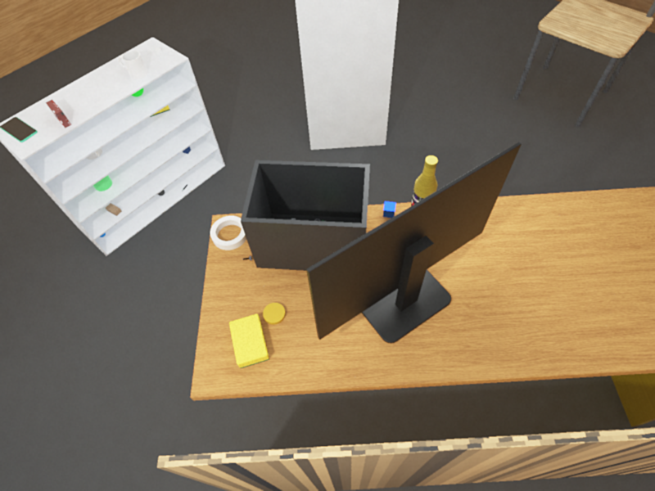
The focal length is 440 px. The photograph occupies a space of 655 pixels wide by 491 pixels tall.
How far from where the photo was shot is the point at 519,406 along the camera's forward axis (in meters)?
1.669

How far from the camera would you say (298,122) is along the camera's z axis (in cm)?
259.5

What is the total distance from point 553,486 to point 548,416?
23.5 cm

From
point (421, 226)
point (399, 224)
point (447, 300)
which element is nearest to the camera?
point (399, 224)

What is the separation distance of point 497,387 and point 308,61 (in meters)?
1.613

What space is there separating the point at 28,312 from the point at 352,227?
5.730ft

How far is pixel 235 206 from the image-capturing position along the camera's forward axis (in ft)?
7.431

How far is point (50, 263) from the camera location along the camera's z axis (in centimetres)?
212.1

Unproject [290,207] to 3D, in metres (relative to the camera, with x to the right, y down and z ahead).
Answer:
(-0.110, -0.112, 1.287)

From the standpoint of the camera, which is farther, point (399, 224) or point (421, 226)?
point (421, 226)

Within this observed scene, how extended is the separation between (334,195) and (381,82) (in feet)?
3.699

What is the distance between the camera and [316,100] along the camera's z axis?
2181 mm

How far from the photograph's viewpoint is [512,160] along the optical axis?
3.000 ft

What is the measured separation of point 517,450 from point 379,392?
0.864 meters

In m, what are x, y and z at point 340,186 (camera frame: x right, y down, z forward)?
(0.035, -0.159, 1.190)

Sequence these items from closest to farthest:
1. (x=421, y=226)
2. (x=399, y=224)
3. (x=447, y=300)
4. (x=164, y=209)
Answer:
(x=399, y=224), (x=421, y=226), (x=447, y=300), (x=164, y=209)

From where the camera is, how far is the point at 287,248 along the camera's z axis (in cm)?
112.2

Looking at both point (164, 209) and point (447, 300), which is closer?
point (447, 300)

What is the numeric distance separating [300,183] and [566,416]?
134.1 centimetres

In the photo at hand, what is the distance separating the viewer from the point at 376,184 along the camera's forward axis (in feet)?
7.561

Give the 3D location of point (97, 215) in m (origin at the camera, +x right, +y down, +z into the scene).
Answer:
(-1.101, -0.143, 2.096)

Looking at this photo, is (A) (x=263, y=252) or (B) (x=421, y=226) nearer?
(B) (x=421, y=226)

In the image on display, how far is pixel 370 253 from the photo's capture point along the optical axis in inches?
32.57
